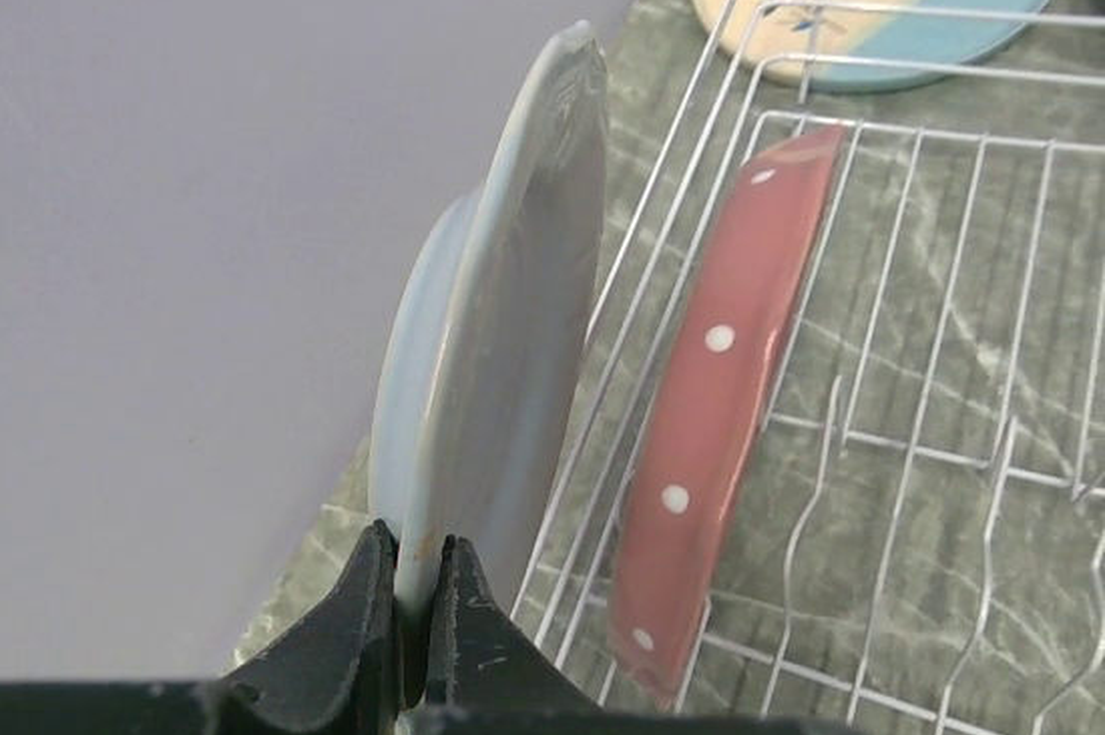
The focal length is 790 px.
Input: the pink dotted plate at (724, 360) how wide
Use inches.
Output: 1.0
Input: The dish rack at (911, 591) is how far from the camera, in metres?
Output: 0.334
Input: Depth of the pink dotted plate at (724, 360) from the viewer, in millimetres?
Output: 187
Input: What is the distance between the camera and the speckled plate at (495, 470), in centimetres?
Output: 19.0
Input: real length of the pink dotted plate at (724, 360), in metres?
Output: 0.160
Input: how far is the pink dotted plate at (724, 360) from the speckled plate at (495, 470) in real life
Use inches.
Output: 2.4
